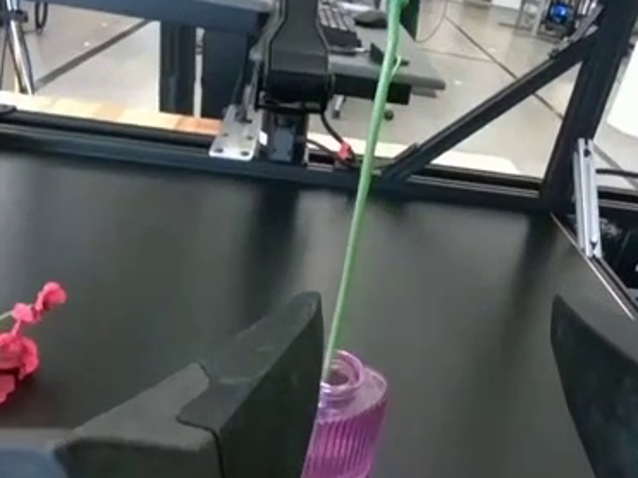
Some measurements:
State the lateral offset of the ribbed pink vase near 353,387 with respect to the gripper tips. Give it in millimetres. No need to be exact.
29 mm left, roughly.
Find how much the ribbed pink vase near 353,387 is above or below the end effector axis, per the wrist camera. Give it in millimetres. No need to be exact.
A correction of 123 mm down.
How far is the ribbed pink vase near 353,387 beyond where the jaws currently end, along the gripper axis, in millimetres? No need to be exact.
About 142 mm, forward only.
